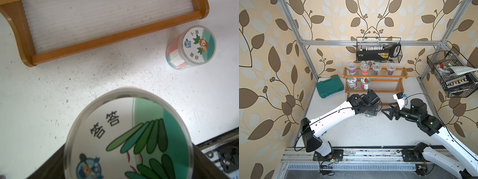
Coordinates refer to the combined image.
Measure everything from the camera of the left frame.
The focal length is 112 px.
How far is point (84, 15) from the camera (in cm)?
31.1
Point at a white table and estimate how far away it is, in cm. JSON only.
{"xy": [21, 101], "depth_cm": 29.0}
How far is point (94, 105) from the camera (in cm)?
6.9
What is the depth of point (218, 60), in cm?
34.1
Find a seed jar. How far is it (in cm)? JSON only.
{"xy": [129, 136], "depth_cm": 6.8}
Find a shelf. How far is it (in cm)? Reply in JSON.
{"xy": [116, 37], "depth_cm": 29.6}
